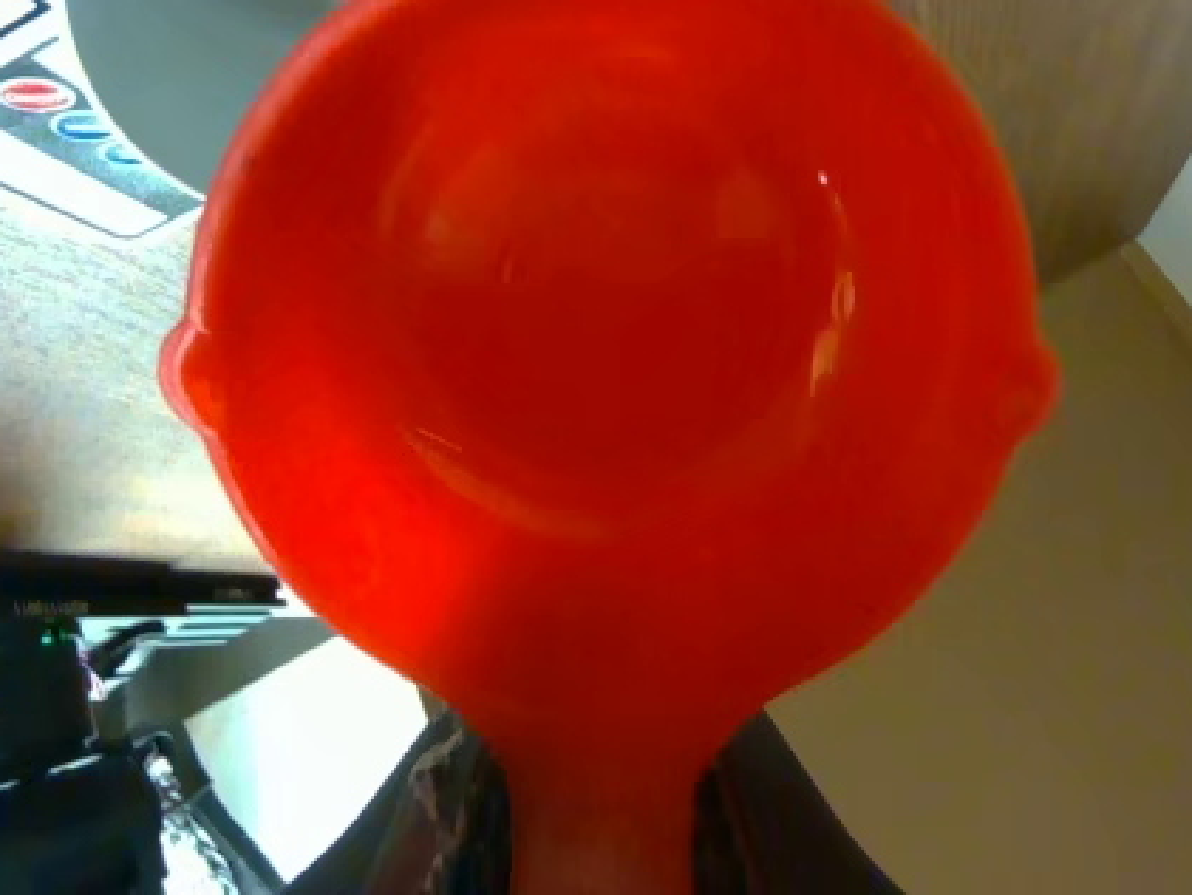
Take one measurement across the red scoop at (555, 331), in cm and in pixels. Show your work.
True size ~ 6.3 cm
Edge pixels: (263, 98), (902, 608)
Apparent size = sqrt((902 - 263)**2 + (608 - 98)**2) = 818 px
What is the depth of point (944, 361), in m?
0.075
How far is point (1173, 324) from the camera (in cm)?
79.1
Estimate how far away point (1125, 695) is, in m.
0.713
